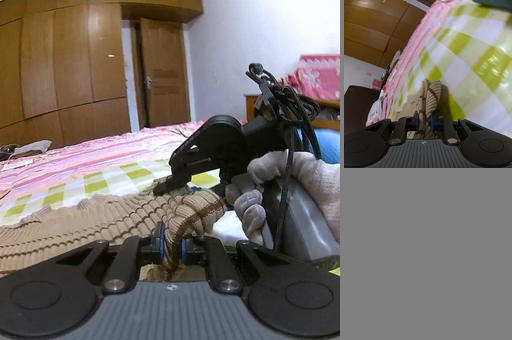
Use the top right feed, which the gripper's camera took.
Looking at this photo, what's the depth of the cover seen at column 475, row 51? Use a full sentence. The distance between the lens and the cover seen at column 475, row 51 is 15.0 cm.
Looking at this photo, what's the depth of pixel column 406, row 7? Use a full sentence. The distance between the lens and pixel column 406, row 7 is 151.2 cm.
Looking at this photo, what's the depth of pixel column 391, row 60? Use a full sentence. The distance between the lens and pixel column 391, row 60 is 217.1 cm.
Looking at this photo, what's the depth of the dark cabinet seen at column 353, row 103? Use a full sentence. The distance between the lens and the dark cabinet seen at column 353, row 103 is 103.1 cm.
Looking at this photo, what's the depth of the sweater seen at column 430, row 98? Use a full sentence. The distance between the lens and the sweater seen at column 430, row 98 is 12.9 cm.
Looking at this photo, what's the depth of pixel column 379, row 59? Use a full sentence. The distance between the lens and pixel column 379, row 59 is 208.1 cm.
